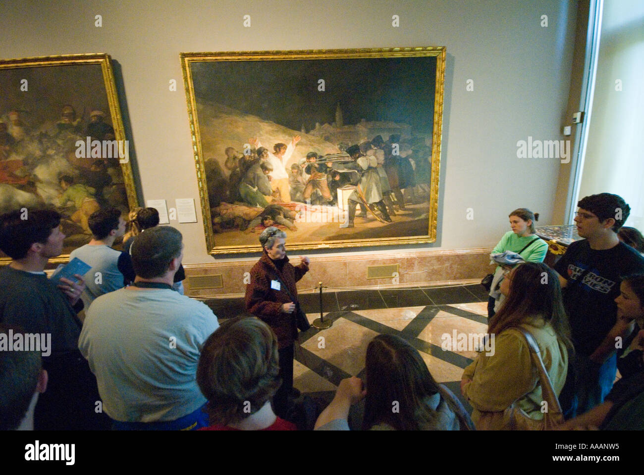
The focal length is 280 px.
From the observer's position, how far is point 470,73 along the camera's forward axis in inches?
190

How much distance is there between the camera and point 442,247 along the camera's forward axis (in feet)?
18.4

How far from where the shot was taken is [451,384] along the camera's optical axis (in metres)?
3.08

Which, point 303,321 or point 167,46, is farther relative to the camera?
point 167,46

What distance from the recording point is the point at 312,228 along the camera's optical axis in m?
5.25

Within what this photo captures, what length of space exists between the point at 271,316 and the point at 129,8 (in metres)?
5.29

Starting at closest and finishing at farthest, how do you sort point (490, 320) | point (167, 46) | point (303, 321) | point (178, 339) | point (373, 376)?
point (373, 376) → point (178, 339) → point (490, 320) → point (303, 321) → point (167, 46)

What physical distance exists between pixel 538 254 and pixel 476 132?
111 inches

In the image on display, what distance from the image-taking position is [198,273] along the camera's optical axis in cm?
530

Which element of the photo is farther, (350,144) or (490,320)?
(350,144)

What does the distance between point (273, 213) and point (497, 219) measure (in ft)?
14.3

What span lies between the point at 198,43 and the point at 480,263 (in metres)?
6.46

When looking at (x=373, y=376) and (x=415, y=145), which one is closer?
(x=373, y=376)

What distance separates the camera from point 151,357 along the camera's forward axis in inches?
54.2

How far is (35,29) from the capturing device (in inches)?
169

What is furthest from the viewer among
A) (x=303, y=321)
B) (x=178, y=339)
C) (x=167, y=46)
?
(x=167, y=46)

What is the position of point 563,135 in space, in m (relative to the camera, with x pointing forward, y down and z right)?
(5.07, -1.86, 4.42)

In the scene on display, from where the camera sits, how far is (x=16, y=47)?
432 cm

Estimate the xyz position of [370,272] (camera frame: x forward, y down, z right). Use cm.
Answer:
(551, 70, 96)

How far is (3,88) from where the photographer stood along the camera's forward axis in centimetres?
436

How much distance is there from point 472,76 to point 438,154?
1424mm

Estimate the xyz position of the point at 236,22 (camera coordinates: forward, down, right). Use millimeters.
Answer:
(4414, -3436, -1369)

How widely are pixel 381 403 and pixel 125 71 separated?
19.2ft
